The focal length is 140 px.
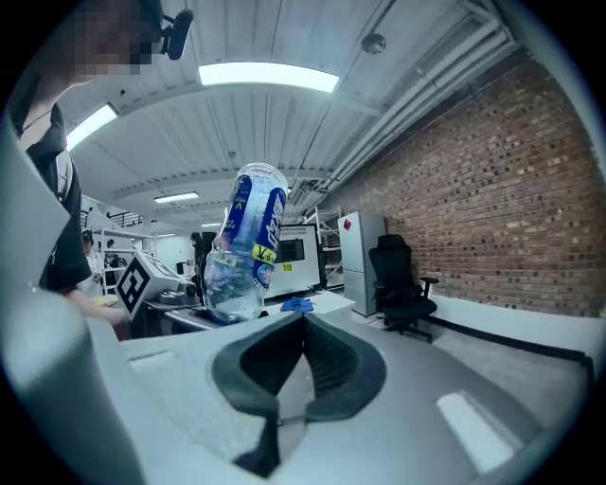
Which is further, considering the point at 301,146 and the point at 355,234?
the point at 301,146

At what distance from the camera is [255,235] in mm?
150

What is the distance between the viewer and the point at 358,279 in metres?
1.95

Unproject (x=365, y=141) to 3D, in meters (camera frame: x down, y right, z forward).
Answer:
(-1.447, 0.876, 1.693)

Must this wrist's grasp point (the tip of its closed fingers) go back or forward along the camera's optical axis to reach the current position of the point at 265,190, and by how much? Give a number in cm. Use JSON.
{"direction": "forward", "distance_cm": 6.0}

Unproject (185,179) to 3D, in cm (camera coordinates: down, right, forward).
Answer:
(-136.3, -255.2, 238.4)

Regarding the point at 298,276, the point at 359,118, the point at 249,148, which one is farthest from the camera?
the point at 249,148

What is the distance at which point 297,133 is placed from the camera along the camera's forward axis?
1929mm

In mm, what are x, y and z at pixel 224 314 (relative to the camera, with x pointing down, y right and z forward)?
(76, -84, 130)

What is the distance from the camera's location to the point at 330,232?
347.0cm

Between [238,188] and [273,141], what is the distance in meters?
2.53

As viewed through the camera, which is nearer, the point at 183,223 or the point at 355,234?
the point at 355,234

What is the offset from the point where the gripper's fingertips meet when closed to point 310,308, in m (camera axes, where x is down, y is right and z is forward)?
(0.292, 0.037, 0.611)

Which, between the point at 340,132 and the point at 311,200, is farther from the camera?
the point at 311,200

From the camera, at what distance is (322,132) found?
6.383 ft

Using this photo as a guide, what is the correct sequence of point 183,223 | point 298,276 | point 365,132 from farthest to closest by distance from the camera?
point 183,223
point 365,132
point 298,276

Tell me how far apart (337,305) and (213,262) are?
727 millimetres

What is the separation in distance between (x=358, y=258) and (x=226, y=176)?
296.4 cm

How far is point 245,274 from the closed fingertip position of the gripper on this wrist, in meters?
0.06

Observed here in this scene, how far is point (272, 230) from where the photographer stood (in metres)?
0.17

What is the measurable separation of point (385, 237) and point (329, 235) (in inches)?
98.03

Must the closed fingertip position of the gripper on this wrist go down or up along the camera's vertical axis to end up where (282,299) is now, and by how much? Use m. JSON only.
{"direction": "down", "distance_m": 0.312}

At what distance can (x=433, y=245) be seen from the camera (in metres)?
1.36

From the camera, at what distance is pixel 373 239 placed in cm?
193.4

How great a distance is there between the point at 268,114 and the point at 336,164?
1.90 metres

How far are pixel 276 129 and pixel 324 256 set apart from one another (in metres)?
2.26

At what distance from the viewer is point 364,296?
6.072 ft
